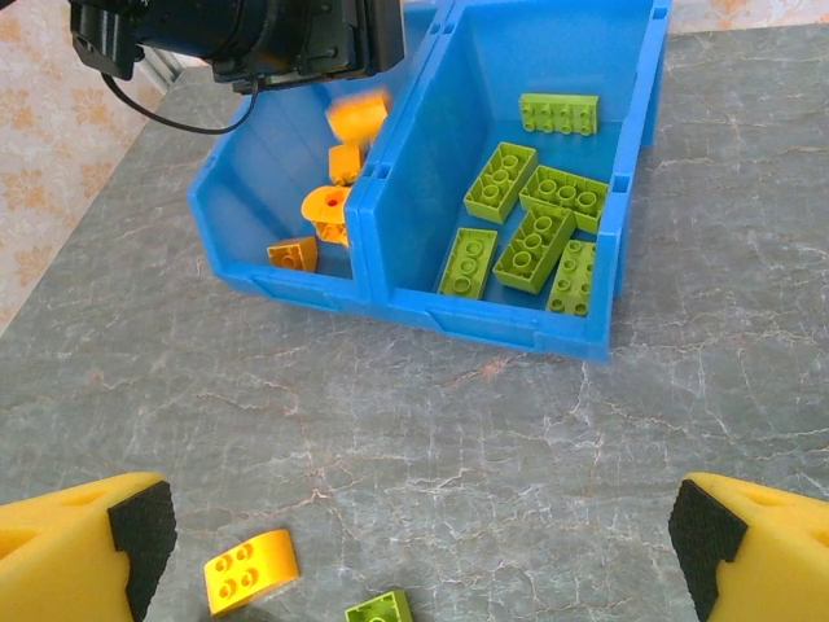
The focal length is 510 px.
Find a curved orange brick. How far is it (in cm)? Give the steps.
Pixel: (249, 570)
Edges: (206, 592), (293, 548)
Size in the image = sqrt((293 - 206)^2 + (592 - 548)^2) = 97 px
Real size: about 6.0 cm
Depth = focal length * real size / size in the image = 510 * 6.0 / 97 = 31.5 cm
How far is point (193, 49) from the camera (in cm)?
24.0
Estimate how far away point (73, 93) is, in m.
0.651
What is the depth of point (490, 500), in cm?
31.6
